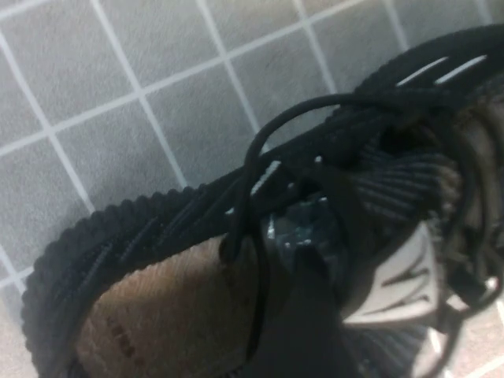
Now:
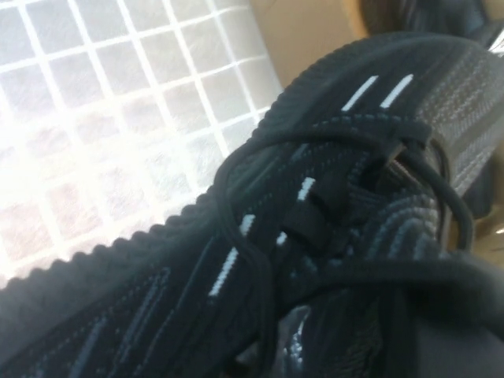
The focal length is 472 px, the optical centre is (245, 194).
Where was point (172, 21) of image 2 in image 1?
out of view
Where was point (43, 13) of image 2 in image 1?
out of view
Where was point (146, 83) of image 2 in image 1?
out of view
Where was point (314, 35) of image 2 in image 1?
out of view
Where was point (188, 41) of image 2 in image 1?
out of view
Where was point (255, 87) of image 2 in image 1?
out of view
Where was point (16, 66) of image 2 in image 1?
out of view
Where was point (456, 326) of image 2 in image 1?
on the gripper
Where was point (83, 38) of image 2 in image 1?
out of view
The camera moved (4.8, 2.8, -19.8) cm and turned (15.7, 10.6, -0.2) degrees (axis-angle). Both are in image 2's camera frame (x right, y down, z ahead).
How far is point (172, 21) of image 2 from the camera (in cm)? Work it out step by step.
Match in image 1: out of view, so can't triangulate
Depth ≈ 42.8 cm
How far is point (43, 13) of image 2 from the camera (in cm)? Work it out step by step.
Match in image 1: out of view, so can't triangulate
Depth ≈ 38.9 cm
